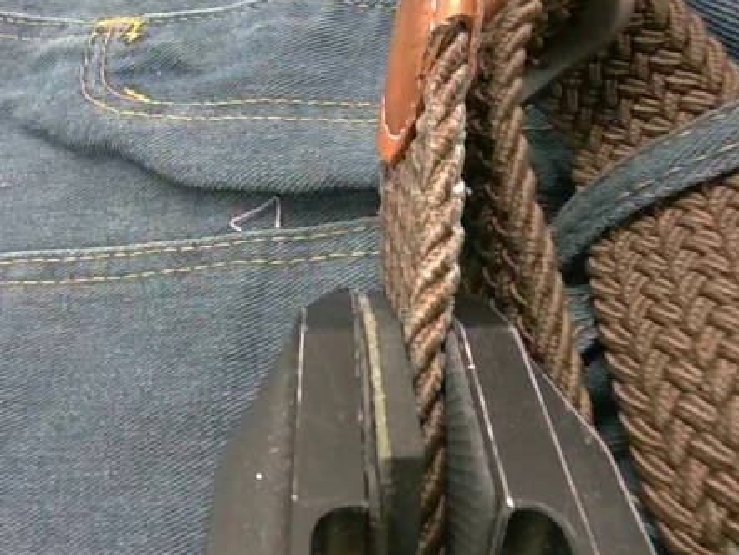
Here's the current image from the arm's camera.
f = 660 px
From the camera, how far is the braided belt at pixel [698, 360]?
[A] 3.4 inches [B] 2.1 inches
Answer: [A]
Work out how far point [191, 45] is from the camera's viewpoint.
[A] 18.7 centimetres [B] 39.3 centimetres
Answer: [A]
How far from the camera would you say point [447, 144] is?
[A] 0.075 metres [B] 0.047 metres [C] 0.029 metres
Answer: [A]
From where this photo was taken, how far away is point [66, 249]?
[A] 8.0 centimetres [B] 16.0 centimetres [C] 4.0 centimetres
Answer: [B]
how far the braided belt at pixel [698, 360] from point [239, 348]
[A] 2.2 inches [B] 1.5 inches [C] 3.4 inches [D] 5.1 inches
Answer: [C]
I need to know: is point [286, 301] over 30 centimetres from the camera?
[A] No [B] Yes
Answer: [A]
